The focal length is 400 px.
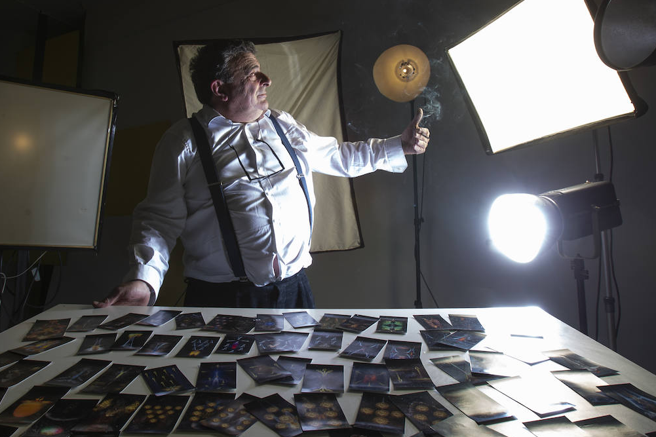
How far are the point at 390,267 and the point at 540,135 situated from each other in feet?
3.67

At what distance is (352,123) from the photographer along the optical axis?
2.20 m

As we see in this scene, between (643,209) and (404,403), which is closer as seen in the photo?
(404,403)

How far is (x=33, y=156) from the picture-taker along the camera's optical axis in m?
1.88

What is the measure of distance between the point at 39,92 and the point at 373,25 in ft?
5.63

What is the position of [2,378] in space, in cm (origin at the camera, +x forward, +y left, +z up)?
(65, 52, -25)

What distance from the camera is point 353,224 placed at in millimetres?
2141

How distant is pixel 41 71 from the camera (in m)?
3.68

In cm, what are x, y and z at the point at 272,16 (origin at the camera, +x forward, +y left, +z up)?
(249, 36, 131)

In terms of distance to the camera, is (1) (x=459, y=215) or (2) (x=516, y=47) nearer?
(2) (x=516, y=47)

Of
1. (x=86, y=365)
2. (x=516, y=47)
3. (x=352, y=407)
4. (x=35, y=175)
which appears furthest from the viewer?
(x=35, y=175)

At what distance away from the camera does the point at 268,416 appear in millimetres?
530

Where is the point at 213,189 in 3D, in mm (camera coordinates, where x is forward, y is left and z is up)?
(1333, 385, 102)

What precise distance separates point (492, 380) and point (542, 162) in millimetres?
1459

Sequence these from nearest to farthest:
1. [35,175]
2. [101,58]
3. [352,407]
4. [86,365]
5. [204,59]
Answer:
[352,407] → [86,365] → [204,59] → [35,175] → [101,58]

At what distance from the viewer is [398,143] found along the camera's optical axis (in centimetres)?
158

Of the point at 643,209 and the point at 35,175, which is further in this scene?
the point at 35,175

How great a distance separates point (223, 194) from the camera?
1334mm

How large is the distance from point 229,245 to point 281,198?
9.2 inches

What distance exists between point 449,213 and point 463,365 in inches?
55.4

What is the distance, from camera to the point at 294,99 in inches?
85.8

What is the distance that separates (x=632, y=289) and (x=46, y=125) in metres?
2.70

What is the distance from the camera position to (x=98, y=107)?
1.94m
